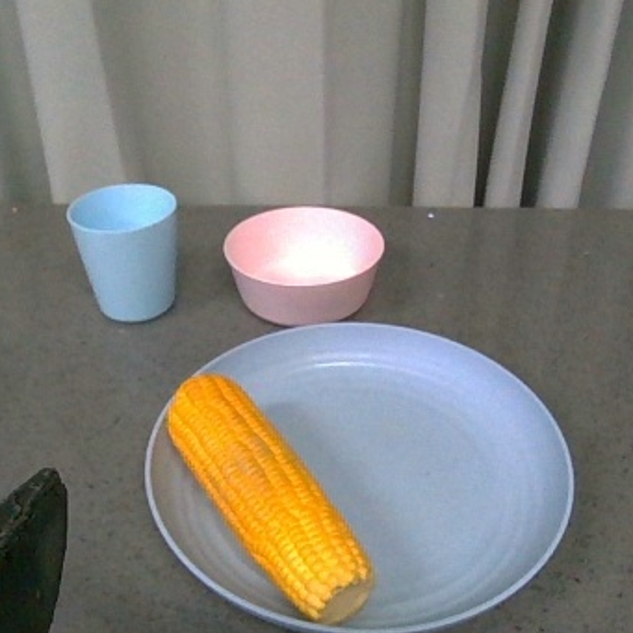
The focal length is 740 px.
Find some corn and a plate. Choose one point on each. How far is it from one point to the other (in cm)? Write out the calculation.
Corn: pixel (277, 507), depth: about 33.9 cm
Plate: pixel (442, 459), depth: about 42.5 cm
Gap across the image: about 9.2 cm
Depth gap = 42.5 - 33.9 = 8.6 cm
Total distance = sqrt(gap across the image^2 + depth gap^2) = sqrt(9.2^2 + 8.6^2) = 12.6 cm
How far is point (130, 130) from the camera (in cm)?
67.8
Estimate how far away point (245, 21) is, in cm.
60.7
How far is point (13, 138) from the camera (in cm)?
71.9
